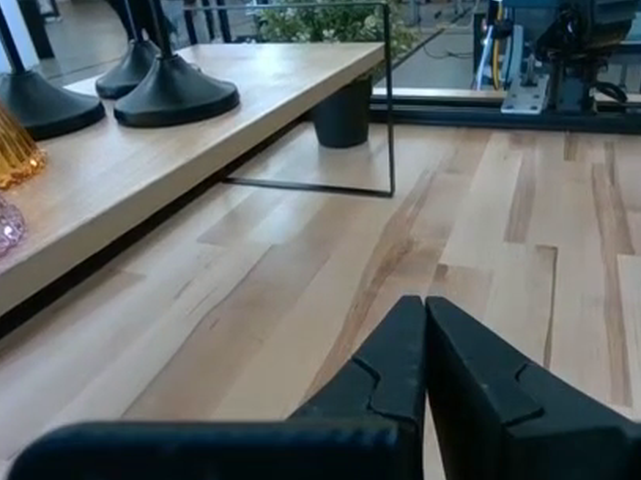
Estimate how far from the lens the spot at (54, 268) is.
17.5 cm.
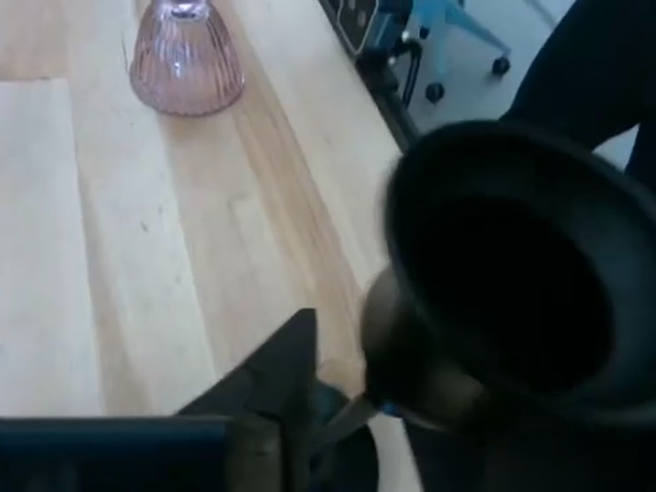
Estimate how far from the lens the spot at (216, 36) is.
24.9 cm.
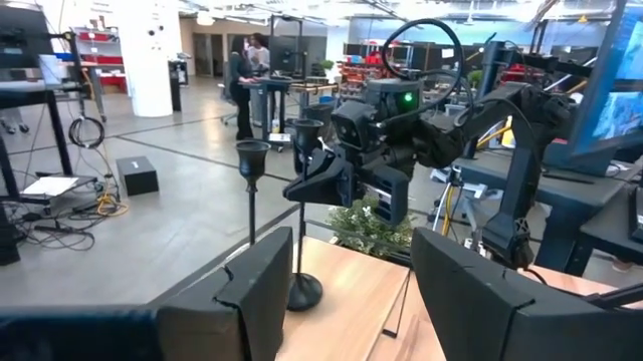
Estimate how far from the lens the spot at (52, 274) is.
195.5 cm.
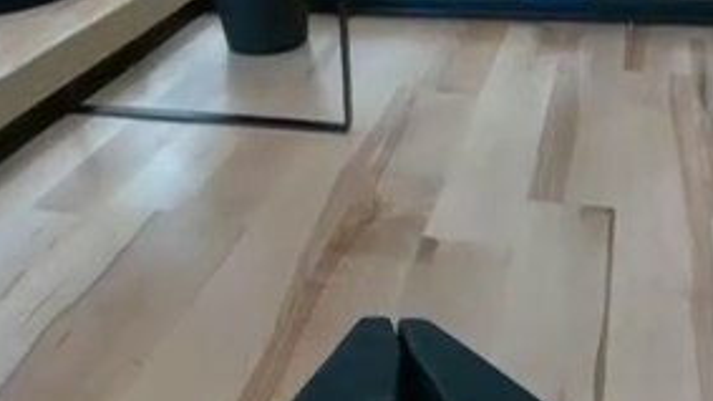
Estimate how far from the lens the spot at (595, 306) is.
34.6 cm.
